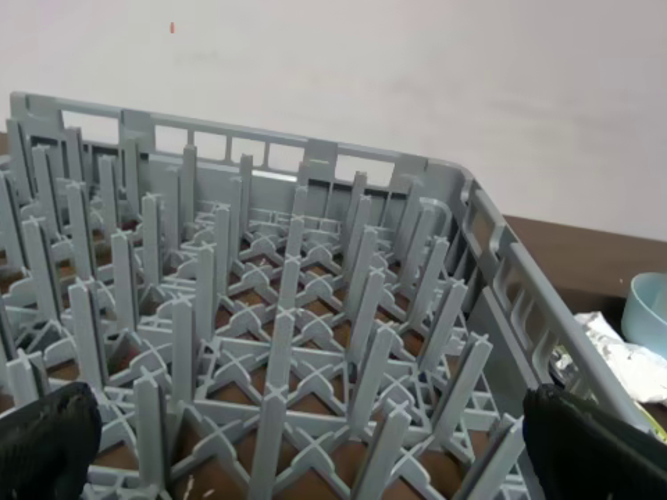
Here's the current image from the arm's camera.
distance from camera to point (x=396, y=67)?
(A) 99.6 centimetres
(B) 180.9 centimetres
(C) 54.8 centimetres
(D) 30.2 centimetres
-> (C) 54.8 centimetres
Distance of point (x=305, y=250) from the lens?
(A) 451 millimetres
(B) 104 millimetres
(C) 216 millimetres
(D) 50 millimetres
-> (A) 451 millimetres
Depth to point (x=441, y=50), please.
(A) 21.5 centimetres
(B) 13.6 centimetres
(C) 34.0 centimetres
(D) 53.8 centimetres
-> (D) 53.8 centimetres
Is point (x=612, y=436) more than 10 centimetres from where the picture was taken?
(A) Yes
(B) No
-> (B) No
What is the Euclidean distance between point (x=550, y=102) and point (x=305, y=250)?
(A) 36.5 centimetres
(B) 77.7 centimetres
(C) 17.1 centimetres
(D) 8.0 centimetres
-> (A) 36.5 centimetres
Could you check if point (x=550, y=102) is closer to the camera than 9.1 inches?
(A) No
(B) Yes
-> (A) No
